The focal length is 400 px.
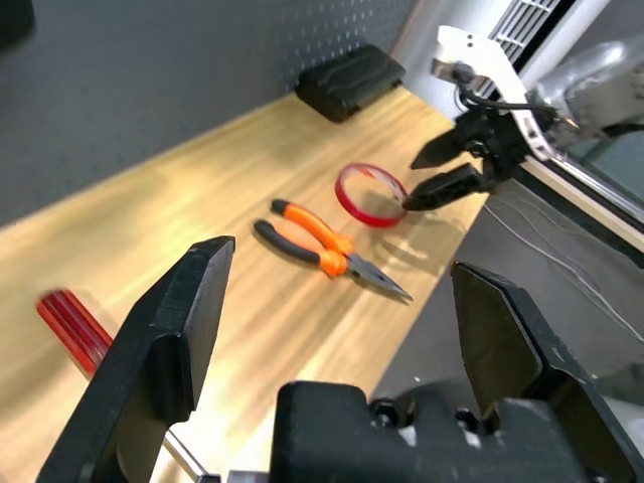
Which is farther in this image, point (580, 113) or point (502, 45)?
point (502, 45)

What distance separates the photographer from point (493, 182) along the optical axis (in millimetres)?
361

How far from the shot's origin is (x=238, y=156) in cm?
44.0

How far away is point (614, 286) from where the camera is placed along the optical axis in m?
1.58

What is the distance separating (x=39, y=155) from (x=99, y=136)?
4.4 cm

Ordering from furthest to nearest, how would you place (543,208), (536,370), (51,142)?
1. (543,208)
2. (51,142)
3. (536,370)

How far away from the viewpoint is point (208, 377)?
285 millimetres

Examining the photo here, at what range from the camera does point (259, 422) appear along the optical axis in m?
0.28

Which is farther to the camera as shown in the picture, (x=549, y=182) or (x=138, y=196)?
(x=549, y=182)

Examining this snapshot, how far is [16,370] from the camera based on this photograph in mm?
257

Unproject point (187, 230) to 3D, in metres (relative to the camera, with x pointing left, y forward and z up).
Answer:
(0.119, 0.362, 0.011)

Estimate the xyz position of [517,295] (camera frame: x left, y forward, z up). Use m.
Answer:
(-0.051, 0.103, -0.014)

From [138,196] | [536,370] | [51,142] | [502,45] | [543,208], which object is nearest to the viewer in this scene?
[536,370]

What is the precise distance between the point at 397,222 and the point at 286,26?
0.24 m

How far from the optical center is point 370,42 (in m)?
0.62

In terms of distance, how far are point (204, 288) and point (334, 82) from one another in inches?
18.95

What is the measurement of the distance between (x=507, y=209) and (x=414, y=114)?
124.3 centimetres

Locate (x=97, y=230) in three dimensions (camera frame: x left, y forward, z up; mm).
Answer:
(188, 337, 10)

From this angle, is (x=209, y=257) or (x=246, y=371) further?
(x=246, y=371)

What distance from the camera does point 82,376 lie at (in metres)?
0.27

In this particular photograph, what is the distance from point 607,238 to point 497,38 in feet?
4.57

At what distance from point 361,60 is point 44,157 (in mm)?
450

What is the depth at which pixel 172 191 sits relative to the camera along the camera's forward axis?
0.38 meters
